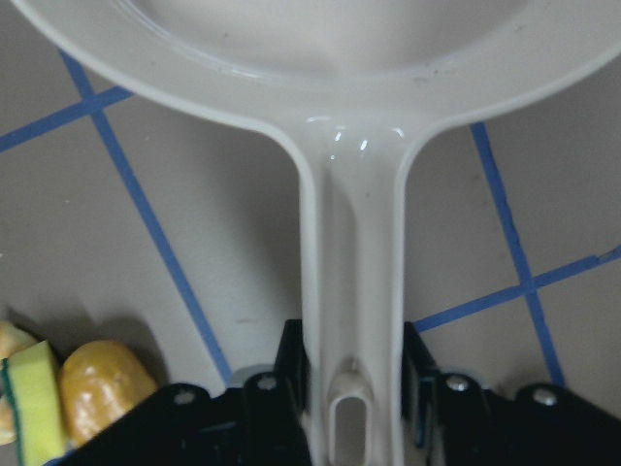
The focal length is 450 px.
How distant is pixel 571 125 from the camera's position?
1.030 ft

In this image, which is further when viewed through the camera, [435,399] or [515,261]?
[515,261]

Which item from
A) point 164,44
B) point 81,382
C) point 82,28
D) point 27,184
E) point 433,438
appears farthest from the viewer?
point 27,184

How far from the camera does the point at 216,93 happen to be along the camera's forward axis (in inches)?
5.61

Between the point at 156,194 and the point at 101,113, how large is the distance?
0.067 meters

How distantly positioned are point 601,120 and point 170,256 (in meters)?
0.320

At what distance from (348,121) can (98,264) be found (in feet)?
0.832

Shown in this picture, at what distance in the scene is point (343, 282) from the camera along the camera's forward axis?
143 mm

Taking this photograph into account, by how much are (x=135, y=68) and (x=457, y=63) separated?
0.350 ft

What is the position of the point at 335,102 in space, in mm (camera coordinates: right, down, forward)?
(7, -43, 150)

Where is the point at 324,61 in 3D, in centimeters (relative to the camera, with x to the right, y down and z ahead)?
(0.4, -6.2, 16.2)

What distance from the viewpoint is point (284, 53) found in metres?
0.163

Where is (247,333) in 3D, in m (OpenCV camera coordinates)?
(-0.050, 0.076, 0.334)

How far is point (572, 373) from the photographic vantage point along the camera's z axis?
341mm

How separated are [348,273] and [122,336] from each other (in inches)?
9.93

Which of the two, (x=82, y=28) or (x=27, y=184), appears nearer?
(x=82, y=28)

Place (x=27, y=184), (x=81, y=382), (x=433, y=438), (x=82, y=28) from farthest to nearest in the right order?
1. (x=27, y=184)
2. (x=81, y=382)
3. (x=82, y=28)
4. (x=433, y=438)

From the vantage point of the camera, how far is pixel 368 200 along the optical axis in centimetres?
14.3

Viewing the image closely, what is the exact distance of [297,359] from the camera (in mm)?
123

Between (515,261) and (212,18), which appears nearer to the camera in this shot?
(212,18)

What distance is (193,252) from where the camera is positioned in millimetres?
325

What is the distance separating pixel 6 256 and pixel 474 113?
0.334 metres

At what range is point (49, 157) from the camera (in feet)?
1.031
